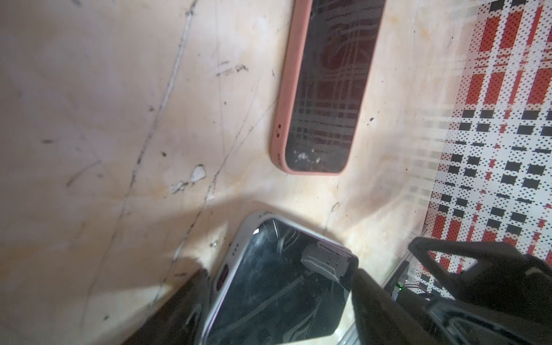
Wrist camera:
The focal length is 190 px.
1. How much distance separates the camera from the pale phone case at (232, 259)? No need to be exact.
About 10 centimeters.
2. What is the distance between the camera and the surface at (322, 149)? No need to be exact.
Close to 13 centimeters.
3. distance from camera to the surface at (492, 285)? No need to be exact.
It's roughly 17 centimeters from the lens.
4. Say how far the pale phone case at (232, 259) is from the surface at (396, 105). No need to be exact.
Straight line: 22 centimeters.
5. What is the depth value of the surface at (147, 11)? No need to be exact.
Close to 6 centimeters.
6. Has the surface at (389, 113) got more than 14 centimeters of space between it and the camera?
yes
7. How far from the camera would you say the surface at (396, 105) is? No need to be exact.
22 centimeters from the camera.
